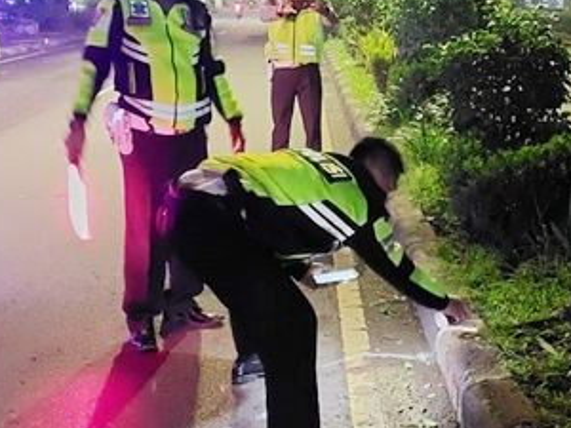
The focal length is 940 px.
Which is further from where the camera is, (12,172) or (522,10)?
(12,172)

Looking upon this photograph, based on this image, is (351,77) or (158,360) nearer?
(158,360)

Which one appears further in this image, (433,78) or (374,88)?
(374,88)

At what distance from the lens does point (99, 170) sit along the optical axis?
9446 mm

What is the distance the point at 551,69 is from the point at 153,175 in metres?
2.68

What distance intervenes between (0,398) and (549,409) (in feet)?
7.93

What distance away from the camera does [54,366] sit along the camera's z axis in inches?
183

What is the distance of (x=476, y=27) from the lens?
8469 mm

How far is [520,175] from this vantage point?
5.01 metres

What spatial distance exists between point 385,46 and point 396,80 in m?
3.08

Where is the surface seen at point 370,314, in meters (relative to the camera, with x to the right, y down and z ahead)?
(0.47, 0.56, 5.22)

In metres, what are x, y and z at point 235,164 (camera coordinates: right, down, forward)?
(-0.17, -0.17, 3.20)

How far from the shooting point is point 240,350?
4322 millimetres

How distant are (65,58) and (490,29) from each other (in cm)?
2104

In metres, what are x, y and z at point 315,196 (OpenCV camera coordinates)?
(0.10, -0.05, 2.99)

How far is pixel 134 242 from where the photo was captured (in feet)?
15.7

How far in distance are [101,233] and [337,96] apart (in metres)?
8.38

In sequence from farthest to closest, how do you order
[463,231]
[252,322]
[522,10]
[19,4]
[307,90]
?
[19,4] > [307,90] > [522,10] > [463,231] > [252,322]

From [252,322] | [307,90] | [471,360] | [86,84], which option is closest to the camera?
[252,322]

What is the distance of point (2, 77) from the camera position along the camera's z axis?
795 inches

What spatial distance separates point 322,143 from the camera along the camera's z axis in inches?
394

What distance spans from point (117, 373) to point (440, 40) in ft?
17.5

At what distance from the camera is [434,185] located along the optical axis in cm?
623
